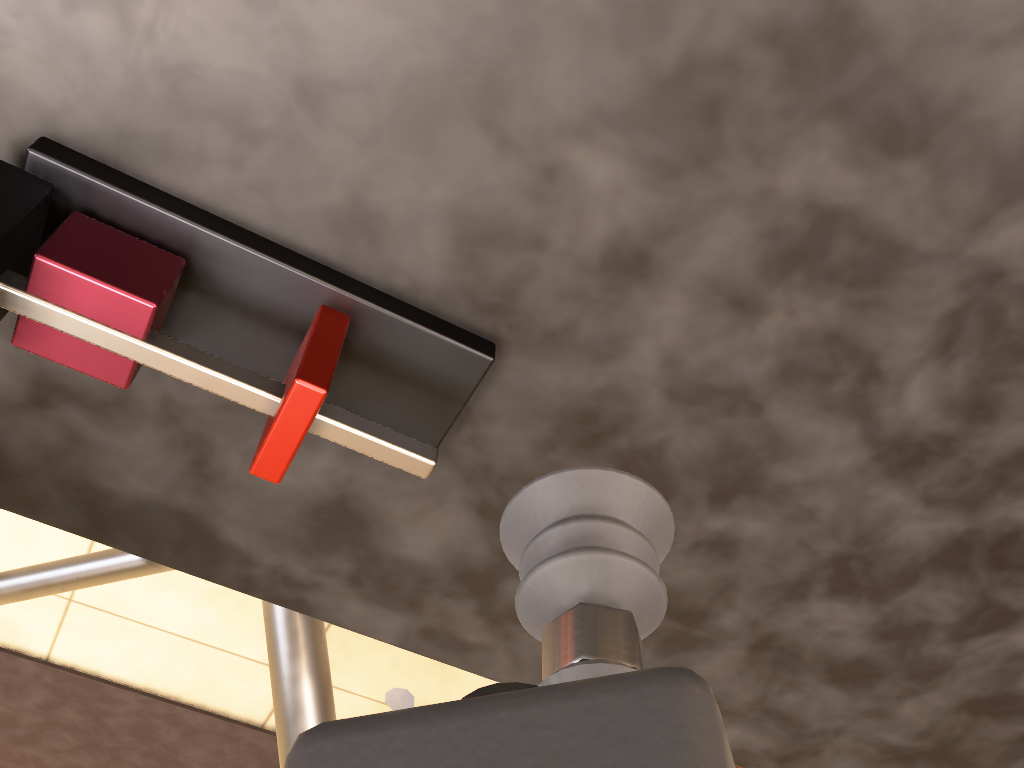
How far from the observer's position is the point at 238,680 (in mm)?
1866

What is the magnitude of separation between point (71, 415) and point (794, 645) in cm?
44.6

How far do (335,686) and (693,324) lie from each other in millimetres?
1622

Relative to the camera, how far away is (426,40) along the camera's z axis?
1.216ft

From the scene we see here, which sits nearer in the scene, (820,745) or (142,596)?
(820,745)

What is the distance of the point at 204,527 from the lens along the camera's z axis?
1.758 feet

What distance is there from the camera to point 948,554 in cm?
53.6

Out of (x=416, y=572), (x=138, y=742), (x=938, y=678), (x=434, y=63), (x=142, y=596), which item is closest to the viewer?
(x=434, y=63)

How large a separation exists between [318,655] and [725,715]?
0.36 m

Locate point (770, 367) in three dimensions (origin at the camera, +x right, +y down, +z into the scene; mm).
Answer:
(128, -8, 461)

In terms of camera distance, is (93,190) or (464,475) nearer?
(93,190)

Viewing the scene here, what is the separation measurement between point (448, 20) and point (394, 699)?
34.0 cm

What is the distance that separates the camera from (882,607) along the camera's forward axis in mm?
564

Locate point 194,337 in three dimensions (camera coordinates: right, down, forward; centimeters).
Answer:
(-15.0, -2.2, 43.9)

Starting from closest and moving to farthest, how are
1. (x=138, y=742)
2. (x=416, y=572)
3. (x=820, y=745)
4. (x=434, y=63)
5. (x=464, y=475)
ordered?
(x=434, y=63) → (x=464, y=475) → (x=416, y=572) → (x=820, y=745) → (x=138, y=742)

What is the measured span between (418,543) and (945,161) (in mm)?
336

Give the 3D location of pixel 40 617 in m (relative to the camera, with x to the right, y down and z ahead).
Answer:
(-0.893, 0.442, 1.763)

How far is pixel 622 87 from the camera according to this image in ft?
1.25

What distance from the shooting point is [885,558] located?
1.769 ft

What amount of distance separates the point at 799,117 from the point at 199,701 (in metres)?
1.87

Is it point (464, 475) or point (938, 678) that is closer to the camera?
point (464, 475)

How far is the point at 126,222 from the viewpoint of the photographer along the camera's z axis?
0.40 meters

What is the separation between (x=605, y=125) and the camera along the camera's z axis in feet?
1.28
